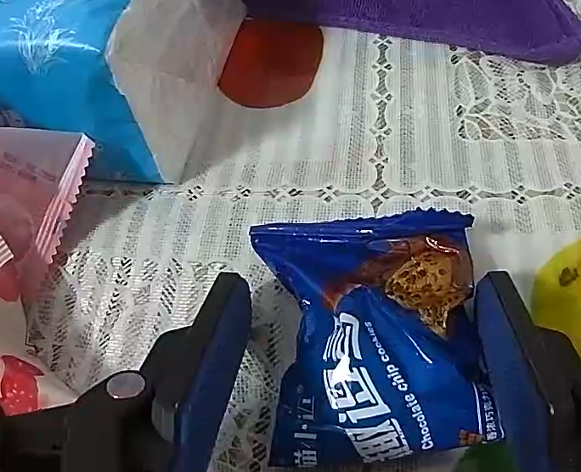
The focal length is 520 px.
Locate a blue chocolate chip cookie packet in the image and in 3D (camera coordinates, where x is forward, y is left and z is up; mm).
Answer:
(392, 338), at (106, -21, -22)

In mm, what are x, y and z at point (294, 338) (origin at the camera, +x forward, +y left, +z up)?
(128, -1, -25)

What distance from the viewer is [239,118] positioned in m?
0.170

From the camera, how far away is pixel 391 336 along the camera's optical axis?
10.6 cm

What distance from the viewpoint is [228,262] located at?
14.2 centimetres

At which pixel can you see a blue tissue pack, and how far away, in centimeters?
(53, 33), 12.0 centimeters

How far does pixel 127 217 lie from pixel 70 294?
0.097 feet

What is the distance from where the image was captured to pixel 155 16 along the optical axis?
0.441 feet

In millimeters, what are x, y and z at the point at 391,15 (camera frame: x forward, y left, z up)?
(174, -35, 79)

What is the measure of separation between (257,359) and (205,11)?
11.2 centimetres

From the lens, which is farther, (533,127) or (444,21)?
(444,21)

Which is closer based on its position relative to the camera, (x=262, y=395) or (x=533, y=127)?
(x=262, y=395)

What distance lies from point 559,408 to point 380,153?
0.099m

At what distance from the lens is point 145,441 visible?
0.251ft

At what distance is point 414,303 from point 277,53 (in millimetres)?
114

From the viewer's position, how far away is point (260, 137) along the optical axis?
16.4 centimetres

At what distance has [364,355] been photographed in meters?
0.106

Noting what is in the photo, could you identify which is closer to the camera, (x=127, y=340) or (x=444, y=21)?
(x=127, y=340)

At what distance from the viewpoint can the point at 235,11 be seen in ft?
0.613
